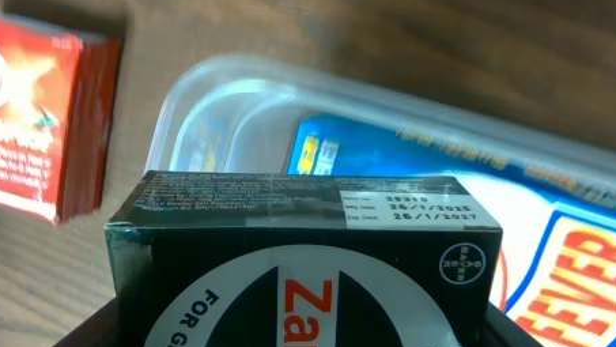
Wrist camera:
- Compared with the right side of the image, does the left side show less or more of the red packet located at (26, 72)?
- More
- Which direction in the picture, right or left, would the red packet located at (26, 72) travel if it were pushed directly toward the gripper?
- Right
